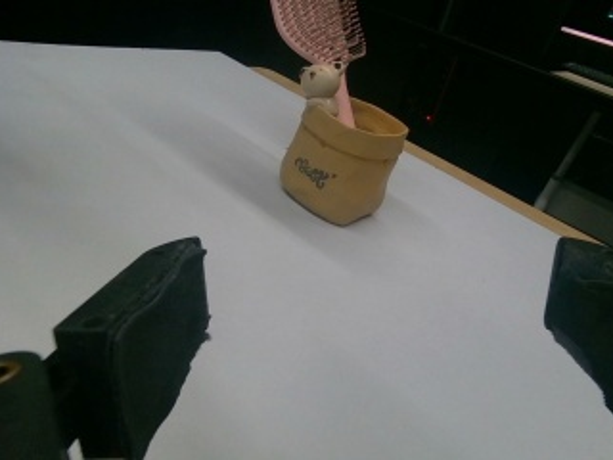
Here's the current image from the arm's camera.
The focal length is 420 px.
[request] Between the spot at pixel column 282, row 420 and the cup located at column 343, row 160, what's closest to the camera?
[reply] the spot at pixel column 282, row 420
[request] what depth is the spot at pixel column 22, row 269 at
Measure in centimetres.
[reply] approximately 21.7 cm
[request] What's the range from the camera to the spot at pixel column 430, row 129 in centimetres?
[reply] approximately 196.5 cm
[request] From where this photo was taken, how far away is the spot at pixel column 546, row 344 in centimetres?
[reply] approximately 25.7 cm
